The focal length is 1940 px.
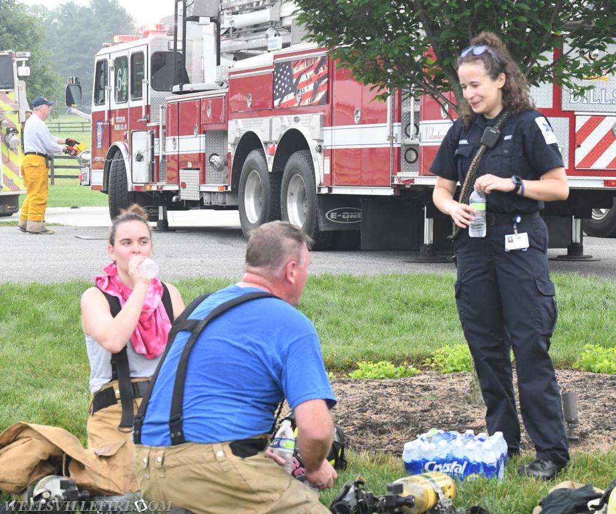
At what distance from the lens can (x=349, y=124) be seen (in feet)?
66.8

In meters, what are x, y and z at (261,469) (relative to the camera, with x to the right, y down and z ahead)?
(-0.14, 0.62, 5.69)

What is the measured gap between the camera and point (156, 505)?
19.4ft

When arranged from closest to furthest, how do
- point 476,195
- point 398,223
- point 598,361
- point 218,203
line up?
point 476,195 → point 598,361 → point 398,223 → point 218,203

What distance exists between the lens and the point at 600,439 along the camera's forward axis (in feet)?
29.1

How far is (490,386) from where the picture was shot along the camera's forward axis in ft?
26.4

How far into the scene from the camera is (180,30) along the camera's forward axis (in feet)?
94.4

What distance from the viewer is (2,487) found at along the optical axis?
687 cm

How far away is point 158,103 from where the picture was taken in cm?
2824

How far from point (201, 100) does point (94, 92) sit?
5.94 m

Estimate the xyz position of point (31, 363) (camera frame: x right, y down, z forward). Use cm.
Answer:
(-160, 62, 1122)

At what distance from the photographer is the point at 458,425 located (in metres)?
9.24

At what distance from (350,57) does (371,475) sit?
125 inches

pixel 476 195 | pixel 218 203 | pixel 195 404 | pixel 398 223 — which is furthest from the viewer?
pixel 218 203

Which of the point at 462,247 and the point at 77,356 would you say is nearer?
the point at 462,247

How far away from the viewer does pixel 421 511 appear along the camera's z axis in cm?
642

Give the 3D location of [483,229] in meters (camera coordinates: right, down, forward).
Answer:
(0.69, -0.11, 7.60)

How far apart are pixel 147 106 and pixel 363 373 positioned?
17958mm

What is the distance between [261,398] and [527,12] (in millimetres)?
3882

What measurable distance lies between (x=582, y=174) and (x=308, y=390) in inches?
499

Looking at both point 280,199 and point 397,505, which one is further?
point 280,199

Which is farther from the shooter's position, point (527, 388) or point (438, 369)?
point (438, 369)

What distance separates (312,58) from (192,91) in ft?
19.2
